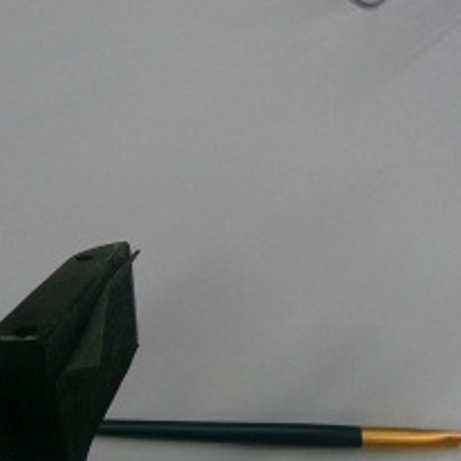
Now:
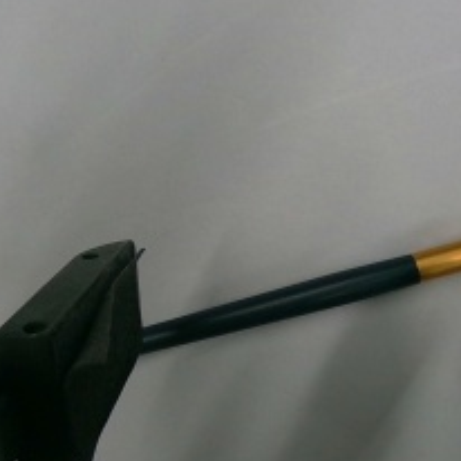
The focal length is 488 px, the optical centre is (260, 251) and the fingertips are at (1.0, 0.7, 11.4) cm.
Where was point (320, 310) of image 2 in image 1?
[278, 447]
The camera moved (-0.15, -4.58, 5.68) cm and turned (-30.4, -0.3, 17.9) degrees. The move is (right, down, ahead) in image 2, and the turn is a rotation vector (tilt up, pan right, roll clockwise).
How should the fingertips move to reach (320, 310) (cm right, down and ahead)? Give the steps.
Match in image 1: (278, 447)
Lens distortion: small
With the camera's turn undone = (278, 447) rotated by (30.4, 0.3, -17.9) degrees = (296, 168)
Disparity in y = 168 − 310 = -142 px
Pixels from centre = 168 − 251 = -83 px
Depth = (focal length × move down − pixels from centre × move ahead) / disparity = (488 × (-4.58) − (-83) × 5.68) / (-142) = (-2235.04 − (-471.44)) / (-142) = -1763.6 / (-142) = 12.4 cm
Right of the camera = (x − centre x) × depth / focal length = (320 − 260) × 12.4 / 488 = 1.5 cm
Down from the camera = (y − centre y) × depth / focal length = (310 − 251) × 12.4 / 488 = 1.5 cm
From the fingertips = (right, down, depth) − fingertips = (1.5, 1.5, 12.4) − (1.0, 0.7, 11.4) = (0.5, 0.8, 1.0) cm
Between the fingers? maybe
